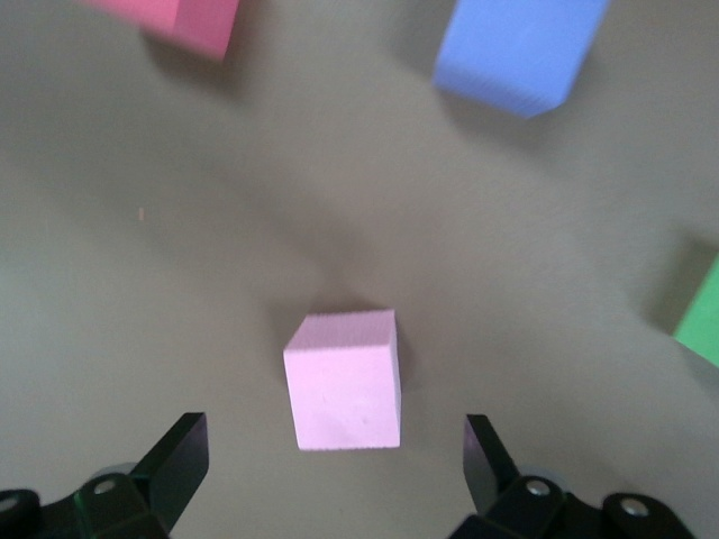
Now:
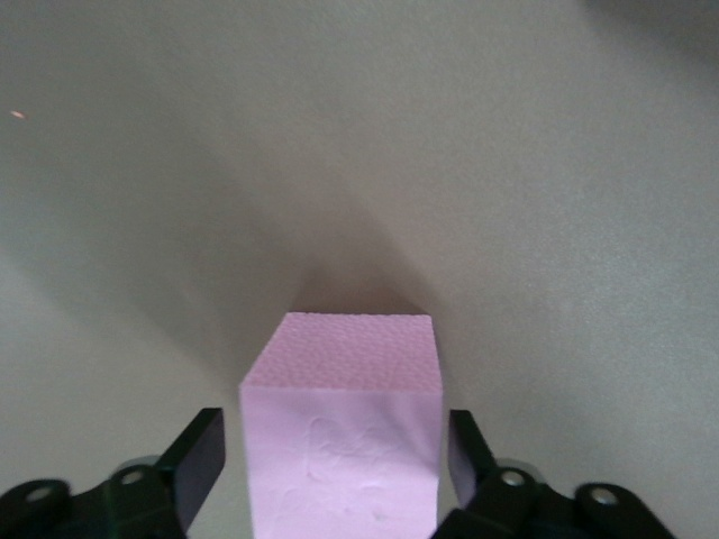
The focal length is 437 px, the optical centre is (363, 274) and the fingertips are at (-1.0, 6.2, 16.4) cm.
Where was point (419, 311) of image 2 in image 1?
[387, 307]
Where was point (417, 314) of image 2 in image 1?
[385, 309]
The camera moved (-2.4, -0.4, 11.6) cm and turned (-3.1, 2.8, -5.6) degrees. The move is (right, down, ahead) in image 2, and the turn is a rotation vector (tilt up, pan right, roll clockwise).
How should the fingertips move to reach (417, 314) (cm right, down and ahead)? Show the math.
Match in image 1: (385, 309)
Lens distortion: small
Corrected for the turn = (385, 309) rotated by (3.1, -2.8, 5.6) degrees = (361, 286)
Disparity in x = 361 - 417 = -56 px
Pixels from centre = 361 - 363 = -2 px
Depth = (focal length × move right - pixels from centre × move ahead) / disparity = (437 × (-2.4) - (-2) × 11.6) / (-56) = (-1048.8 - (-23.2)) / (-56) = -1025.6 / (-56) = 18.3 cm
Right of the camera = (x - centre x) × depth / focal length = (417 - 363) × 18.3 / 437 = 2.3 cm
Down from the camera = (y - centre y) × depth / focal length = (314 - 274) × 18.3 / 437 = 1.7 cm
Offset = (right, down, depth) - fingertips = (2.3, 1.7, 18.3) - (-1.0, 6.2, 16.4) = (3.3, -4.5, 1.9) cm
If I closed now, would that point be between the fingertips? no
